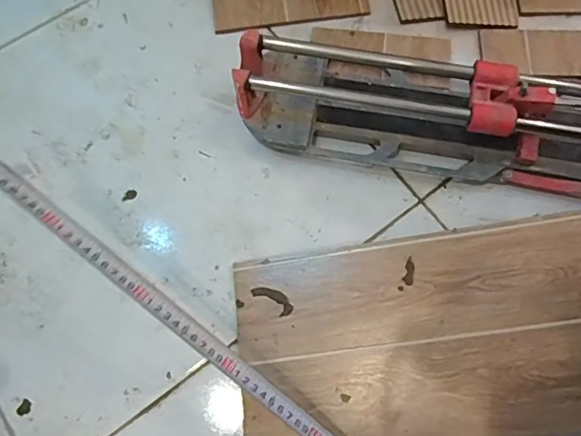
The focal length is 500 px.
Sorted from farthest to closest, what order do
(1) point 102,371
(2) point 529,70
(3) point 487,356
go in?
(2) point 529,70 > (1) point 102,371 > (3) point 487,356

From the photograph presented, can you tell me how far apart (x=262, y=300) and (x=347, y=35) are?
0.367 m

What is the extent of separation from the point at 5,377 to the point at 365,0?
0.623m

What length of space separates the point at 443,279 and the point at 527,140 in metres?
0.201

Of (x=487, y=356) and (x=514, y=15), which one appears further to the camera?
(x=514, y=15)

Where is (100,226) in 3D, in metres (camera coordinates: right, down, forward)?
(-0.219, 0.009, 0.591)

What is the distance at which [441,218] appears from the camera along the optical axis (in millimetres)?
579

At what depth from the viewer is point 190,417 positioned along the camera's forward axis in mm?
524

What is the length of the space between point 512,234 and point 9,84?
0.637 m

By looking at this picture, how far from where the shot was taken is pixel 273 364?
522 millimetres

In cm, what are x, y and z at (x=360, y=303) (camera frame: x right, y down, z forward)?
(7.4, 9.0, 52.1)

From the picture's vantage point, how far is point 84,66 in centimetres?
66.0

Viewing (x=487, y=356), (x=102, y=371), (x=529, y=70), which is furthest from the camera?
(x=529, y=70)

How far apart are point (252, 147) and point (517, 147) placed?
0.315 meters

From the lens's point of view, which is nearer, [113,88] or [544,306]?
[544,306]

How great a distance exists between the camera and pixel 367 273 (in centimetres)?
52.7

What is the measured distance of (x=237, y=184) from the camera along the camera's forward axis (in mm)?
599

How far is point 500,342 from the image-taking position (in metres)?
0.481

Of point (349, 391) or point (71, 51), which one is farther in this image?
point (71, 51)

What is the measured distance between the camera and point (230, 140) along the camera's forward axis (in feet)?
2.026

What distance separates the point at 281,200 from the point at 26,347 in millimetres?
318

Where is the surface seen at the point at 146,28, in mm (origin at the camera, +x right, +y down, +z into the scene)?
(-195, -257, 680)

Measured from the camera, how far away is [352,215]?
23.09 inches
